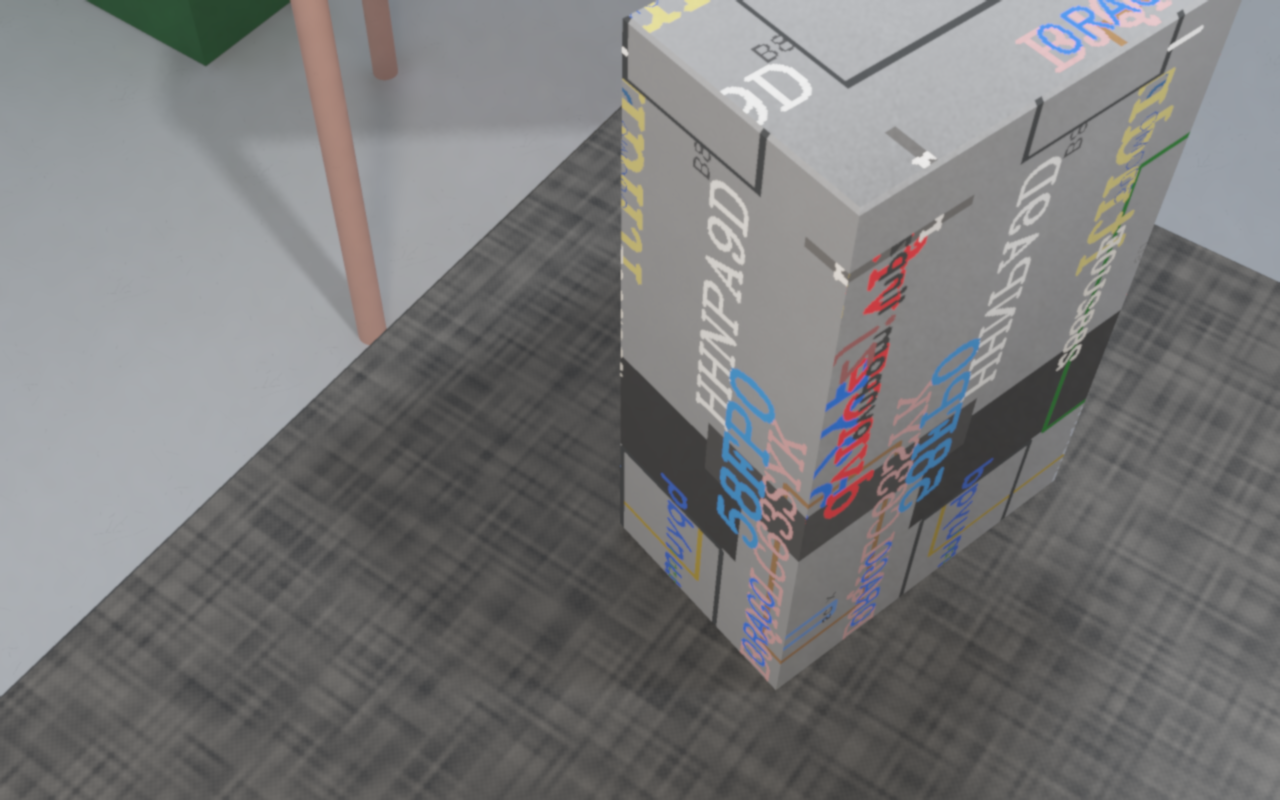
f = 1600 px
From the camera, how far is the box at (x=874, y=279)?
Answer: Its depth is about 280 mm.
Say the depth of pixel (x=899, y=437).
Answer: It's 338 mm away.
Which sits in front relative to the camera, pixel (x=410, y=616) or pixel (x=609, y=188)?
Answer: Pretty sure it's pixel (x=410, y=616).
